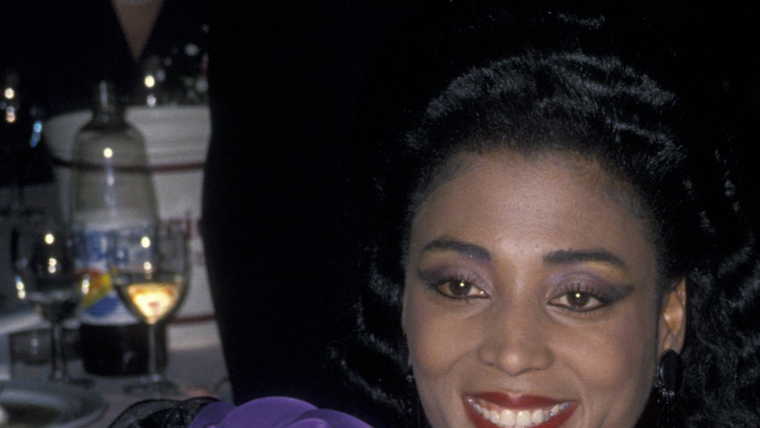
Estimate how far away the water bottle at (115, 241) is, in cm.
298.1
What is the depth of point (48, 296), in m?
2.952
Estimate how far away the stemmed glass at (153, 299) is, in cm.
294.0
